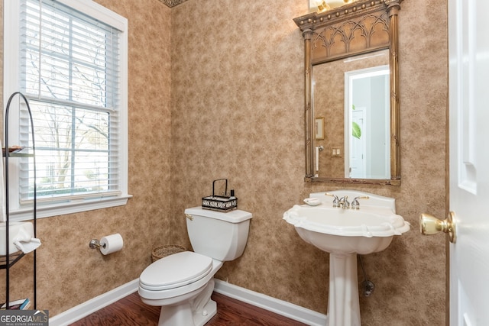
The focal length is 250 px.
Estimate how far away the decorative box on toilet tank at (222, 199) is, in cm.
203.7
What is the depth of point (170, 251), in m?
2.336
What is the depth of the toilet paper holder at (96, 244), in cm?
191.7
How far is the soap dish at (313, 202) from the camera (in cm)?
165.0
